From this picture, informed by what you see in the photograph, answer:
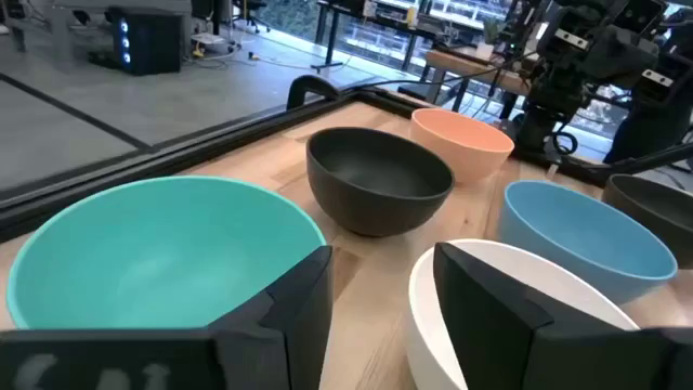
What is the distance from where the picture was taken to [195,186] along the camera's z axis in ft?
0.807

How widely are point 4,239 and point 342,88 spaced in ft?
1.931

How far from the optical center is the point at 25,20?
9.667ft

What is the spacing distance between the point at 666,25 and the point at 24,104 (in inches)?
122.99

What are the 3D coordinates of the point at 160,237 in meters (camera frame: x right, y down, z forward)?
(-0.128, 0.026, 0.235)

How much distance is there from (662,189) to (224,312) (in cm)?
58.1

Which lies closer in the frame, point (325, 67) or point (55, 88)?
point (55, 88)

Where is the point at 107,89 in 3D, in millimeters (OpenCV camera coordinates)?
(-1937, -873, 2773)

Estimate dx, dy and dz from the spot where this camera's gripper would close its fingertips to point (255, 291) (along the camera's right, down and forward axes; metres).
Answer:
(-0.077, 0.046, 0.137)

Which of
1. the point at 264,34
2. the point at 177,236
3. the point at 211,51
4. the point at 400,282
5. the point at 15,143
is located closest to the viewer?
the point at 177,236

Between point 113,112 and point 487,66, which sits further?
point 113,112

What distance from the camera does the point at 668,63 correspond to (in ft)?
1.490

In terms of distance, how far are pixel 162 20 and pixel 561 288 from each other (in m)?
3.848

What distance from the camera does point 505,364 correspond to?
0.066 m

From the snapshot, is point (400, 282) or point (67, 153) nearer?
point (400, 282)

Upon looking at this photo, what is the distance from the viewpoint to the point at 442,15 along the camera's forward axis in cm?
460.8

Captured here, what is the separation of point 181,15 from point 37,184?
2.375 meters

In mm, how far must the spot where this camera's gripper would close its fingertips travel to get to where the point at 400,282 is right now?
212

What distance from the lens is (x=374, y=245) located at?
35.0 cm

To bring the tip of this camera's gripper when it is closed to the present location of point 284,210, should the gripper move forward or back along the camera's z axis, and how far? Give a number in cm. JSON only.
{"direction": "forward", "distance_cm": 13.5}

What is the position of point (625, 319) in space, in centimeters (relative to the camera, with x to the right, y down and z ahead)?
(17.5, 7.6, 22.0)

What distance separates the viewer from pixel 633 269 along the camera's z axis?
0.335 meters

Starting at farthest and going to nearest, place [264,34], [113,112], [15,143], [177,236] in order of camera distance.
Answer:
[264,34] → [113,112] → [15,143] → [177,236]

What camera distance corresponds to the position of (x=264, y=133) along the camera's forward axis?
50.8cm

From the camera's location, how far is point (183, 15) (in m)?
3.382

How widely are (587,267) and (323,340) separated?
0.859ft

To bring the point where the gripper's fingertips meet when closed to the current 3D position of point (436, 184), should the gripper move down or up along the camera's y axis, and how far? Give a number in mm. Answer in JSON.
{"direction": "up", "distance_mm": 34}
